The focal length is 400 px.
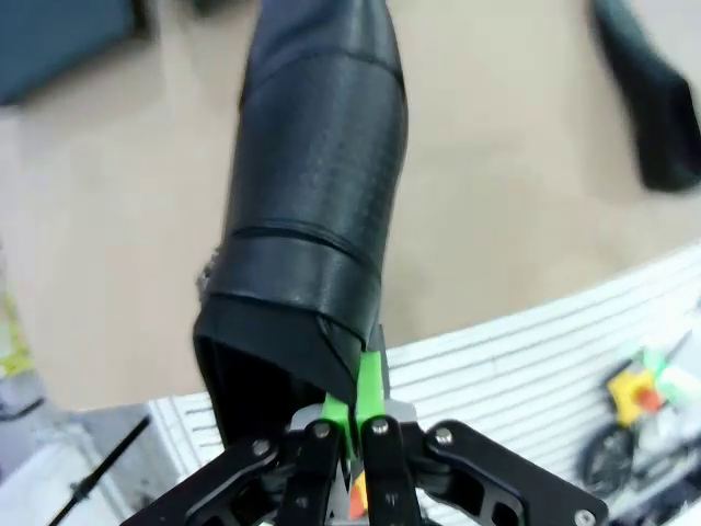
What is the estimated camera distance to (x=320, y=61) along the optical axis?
0.451ft

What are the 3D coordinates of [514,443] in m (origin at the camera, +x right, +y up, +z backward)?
(0.267, -0.288, -0.579)

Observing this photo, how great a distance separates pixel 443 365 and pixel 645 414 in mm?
435

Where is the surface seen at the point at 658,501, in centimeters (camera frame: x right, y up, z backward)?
(98.5, -74.5, -83.2)

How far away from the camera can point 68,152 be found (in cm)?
35.2

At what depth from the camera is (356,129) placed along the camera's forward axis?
0.456 feet

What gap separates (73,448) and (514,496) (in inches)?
77.06

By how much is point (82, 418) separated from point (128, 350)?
4.666ft

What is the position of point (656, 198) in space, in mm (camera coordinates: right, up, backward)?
(387, 91, -395)

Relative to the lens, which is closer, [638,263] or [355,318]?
[355,318]

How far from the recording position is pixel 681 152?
0.310 m

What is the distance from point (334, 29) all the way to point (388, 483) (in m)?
0.155

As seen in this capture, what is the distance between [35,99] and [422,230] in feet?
1.608

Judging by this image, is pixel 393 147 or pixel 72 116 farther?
pixel 72 116

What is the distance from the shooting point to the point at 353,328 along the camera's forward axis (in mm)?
127

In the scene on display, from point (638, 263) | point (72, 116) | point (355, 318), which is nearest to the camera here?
point (355, 318)

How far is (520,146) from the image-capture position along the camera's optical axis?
0.379m

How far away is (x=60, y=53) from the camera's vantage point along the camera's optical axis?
27.3 cm

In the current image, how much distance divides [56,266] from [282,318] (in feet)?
1.342

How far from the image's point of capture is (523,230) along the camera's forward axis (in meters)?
0.391

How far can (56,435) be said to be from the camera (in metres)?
1.327

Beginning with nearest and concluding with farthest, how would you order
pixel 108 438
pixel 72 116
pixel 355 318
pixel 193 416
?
pixel 355 318
pixel 72 116
pixel 193 416
pixel 108 438

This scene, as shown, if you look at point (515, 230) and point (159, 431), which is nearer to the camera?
point (515, 230)
